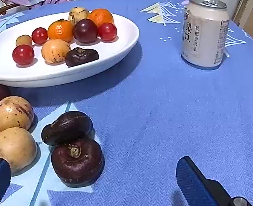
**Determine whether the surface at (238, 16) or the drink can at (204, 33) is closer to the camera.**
The drink can at (204, 33)

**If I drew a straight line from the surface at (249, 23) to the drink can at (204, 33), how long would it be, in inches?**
Around 47.0 in

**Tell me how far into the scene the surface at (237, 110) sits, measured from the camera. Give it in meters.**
Around 0.213 m

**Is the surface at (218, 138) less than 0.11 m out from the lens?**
No

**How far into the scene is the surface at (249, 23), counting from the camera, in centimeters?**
Around 110.6 cm

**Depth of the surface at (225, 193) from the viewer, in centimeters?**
Around 7.9 cm

